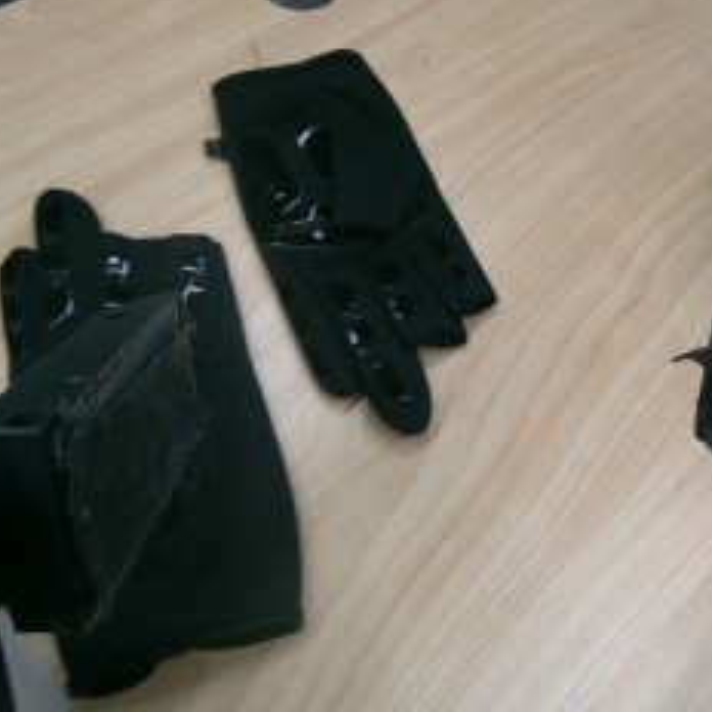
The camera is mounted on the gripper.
**Question:** Judging by the image, how wide do you think the black glove seen at [375, 271] is?
**Answer:** ~94 mm

**Question:** If I'm looking through this camera, how far away is the black glove seen at [375, 271]?
**Answer:** ~310 mm

